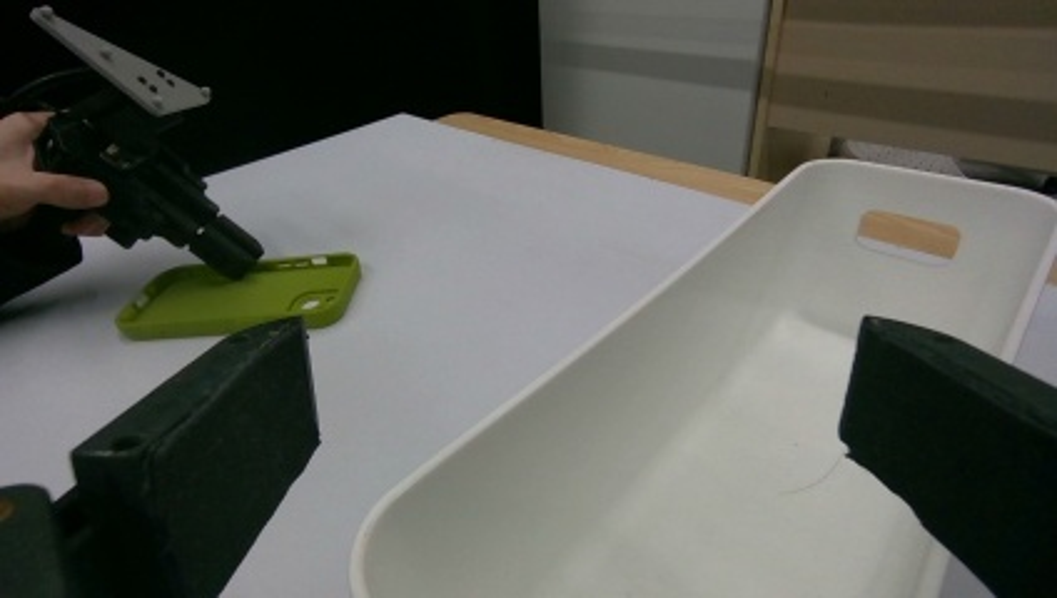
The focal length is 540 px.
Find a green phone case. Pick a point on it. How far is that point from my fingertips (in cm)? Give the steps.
Where the fingertips would meet: pixel (570, 330), depth: about 11.2 cm
Green phone case: pixel (193, 305), depth: about 37.6 cm
Ahead = object depth - fingertip depth = 37.6 - 11.2 = 26.4 cm
Right of the fingertips: about -24.2 cm
Down from the fingertips: about -0.2 cm
Distance = sqrt(ahead^2 + right^2 + down^2) = sqrt(26.4^2 + (-24.2)^2 + (-0.2)^2) = 35.8 cm
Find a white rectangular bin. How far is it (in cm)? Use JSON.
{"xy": [654, 479], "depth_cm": 23.1}
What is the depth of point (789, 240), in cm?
27.4
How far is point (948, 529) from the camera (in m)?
0.075
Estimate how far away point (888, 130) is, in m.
1.260
